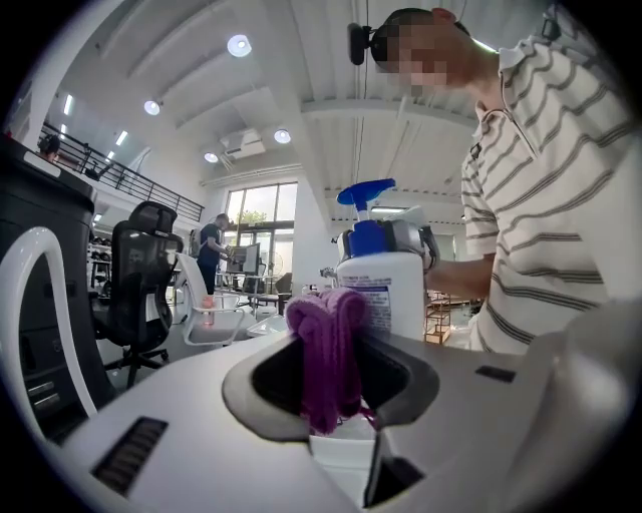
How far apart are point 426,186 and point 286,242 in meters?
4.45

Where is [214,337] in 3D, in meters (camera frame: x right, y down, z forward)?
(-0.648, 0.489, 0.722)

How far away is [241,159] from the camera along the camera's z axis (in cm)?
481.6

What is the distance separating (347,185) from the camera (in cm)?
290.1

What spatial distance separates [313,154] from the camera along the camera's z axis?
1.77 m

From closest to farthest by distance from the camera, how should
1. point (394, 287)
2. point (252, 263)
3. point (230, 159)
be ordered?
point (394, 287) < point (252, 263) < point (230, 159)

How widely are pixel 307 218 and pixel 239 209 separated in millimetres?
2917

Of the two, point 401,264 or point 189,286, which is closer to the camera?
point 401,264

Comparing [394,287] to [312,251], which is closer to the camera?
[394,287]

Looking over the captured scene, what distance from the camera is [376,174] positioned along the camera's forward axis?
96.09 inches

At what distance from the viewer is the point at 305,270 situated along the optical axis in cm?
492.6

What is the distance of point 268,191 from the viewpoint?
214.77 inches

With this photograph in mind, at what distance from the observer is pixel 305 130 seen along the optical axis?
53.45 inches

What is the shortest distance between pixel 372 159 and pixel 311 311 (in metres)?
2.61

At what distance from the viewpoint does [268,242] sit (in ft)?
17.59

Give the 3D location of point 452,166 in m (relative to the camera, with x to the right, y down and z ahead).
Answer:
(2.167, -1.484, 1.852)

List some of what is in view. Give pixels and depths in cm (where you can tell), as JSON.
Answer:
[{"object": "black office chair", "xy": [141, 286]}, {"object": "bunched purple yarn-like cloth", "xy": [326, 346], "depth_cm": 7.7}]

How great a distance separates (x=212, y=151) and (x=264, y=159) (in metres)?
1.93
